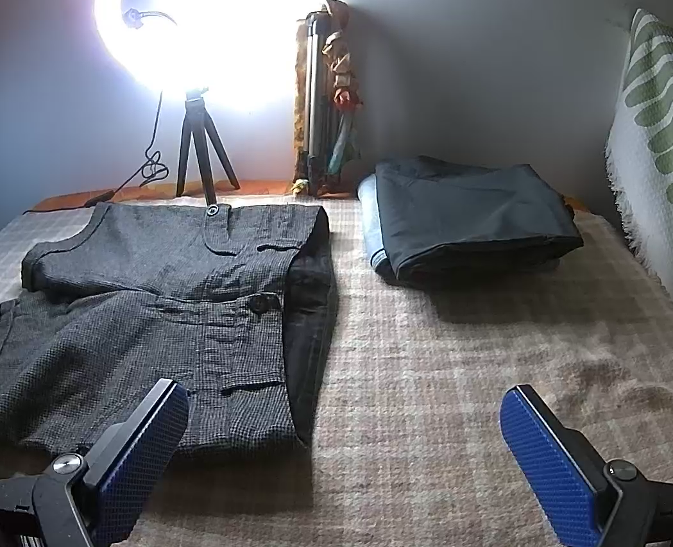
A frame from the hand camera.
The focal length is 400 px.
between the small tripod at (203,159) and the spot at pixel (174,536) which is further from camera the small tripod at (203,159)
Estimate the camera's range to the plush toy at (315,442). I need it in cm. I don't see the plush toy anywhere in the frame.
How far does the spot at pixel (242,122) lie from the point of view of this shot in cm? 64.4 centimetres
